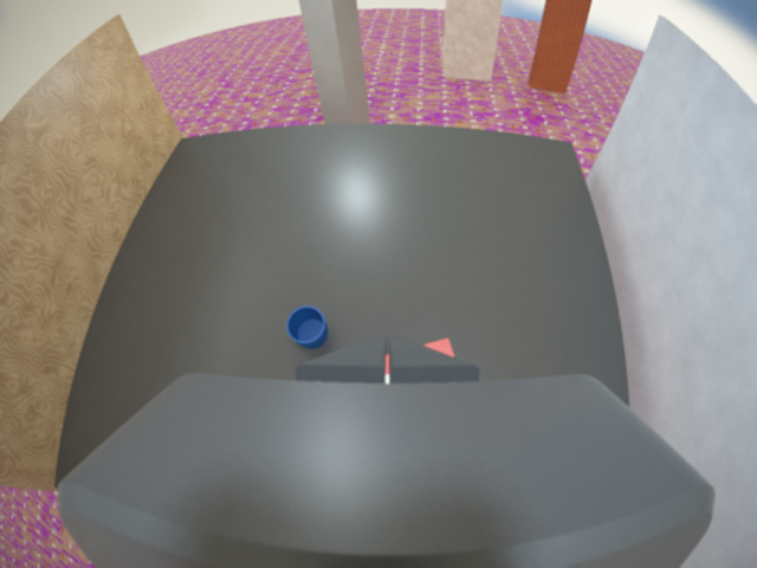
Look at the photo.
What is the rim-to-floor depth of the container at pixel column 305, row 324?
About 0.04 m.

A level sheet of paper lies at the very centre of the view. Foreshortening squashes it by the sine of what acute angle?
About 62°.

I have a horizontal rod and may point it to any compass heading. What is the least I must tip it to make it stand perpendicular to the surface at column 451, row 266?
About 90°.

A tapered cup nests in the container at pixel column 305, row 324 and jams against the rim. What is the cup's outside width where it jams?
About 0.06 m.

